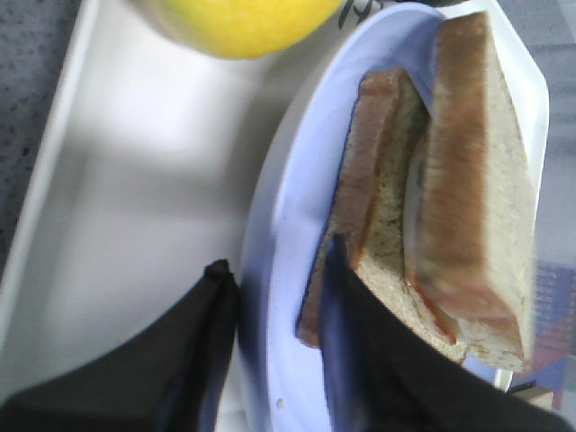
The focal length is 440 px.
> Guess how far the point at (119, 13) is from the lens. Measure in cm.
13.5 centimetres.
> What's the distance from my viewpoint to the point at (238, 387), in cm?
17.6 centimetres.
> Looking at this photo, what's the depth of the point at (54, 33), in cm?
12.3 centimetres.
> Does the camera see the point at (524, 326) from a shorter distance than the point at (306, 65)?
Yes.
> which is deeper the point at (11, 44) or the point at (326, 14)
The point at (326, 14).
